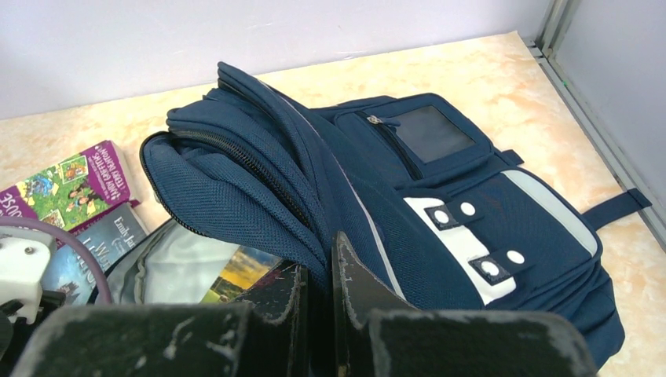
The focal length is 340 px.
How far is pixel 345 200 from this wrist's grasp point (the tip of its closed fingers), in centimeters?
2.4

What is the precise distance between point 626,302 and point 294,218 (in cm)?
38.0

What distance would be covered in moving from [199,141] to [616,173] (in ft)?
1.65

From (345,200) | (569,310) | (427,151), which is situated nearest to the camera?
(345,200)

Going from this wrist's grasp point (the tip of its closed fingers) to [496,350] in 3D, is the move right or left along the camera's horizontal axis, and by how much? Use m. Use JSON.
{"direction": "right", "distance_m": 0.019}

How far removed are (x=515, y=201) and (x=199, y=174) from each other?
0.35 m

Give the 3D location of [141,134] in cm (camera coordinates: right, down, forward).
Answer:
(-32.6, -9.5, 57.4)

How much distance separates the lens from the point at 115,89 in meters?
0.63

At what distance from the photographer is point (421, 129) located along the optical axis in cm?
44.6

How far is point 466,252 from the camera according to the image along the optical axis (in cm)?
33.3

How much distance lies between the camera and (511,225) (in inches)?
13.95

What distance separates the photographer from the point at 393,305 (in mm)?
74

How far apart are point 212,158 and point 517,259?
308 mm

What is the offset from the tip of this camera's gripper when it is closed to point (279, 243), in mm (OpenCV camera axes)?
(-14, -3, -37)

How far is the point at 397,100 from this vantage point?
48.0 centimetres

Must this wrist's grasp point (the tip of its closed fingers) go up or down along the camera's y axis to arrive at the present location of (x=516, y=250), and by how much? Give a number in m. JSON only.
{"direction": "down", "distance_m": 0.039}

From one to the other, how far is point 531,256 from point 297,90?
16.76 inches

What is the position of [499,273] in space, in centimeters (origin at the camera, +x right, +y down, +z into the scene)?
(15.6, 7.8, 31.6)

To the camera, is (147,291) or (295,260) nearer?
(295,260)

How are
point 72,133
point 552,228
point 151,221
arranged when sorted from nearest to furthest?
point 552,228
point 151,221
point 72,133

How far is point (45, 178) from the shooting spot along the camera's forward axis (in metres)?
0.50

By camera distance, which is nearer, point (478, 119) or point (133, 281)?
point (133, 281)

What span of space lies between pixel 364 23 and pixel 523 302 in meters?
0.47

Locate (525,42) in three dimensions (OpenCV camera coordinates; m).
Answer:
(0.334, -0.258, 0.586)

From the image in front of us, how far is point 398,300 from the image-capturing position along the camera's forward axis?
75 mm

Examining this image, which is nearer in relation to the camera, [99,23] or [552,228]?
[552,228]

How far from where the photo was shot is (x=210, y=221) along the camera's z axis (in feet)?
0.39
